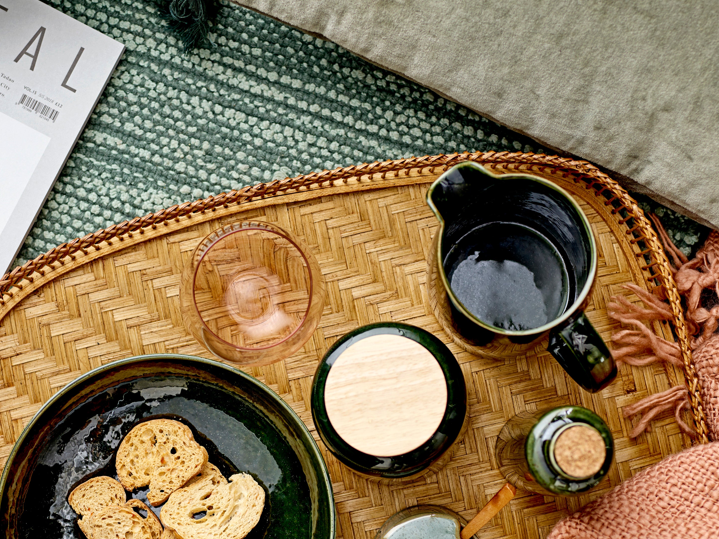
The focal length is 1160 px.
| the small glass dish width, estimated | 90 mm. |
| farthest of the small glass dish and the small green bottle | The small glass dish. |
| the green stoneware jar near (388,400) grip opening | 90 mm. |
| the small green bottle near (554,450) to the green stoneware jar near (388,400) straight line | 100 mm. |
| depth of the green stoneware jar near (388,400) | 665 mm. |
